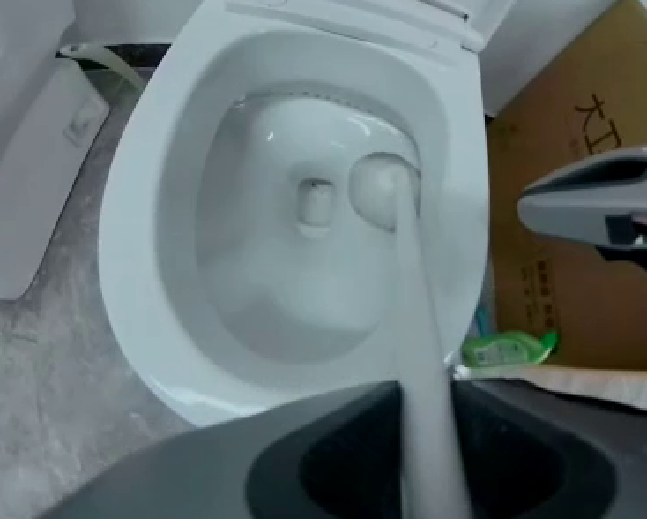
**So how far away from us is the point at (x=563, y=233) in this picture? Tell me briefly.**
It's roughly 0.114 meters from the lens.

**So how far away from us is the point at (x=406, y=258) in this picture? Tell me briefly.**
It's roughly 0.143 meters from the lens.

**So how far away from us is the point at (x=457, y=279) in this picture? Tell me briefly.**
It's roughly 0.207 meters from the lens.

**So how far away from us is the point at (x=540, y=168) in this picture? Tell me briefly.**
It's roughly 0.490 meters from the lens.

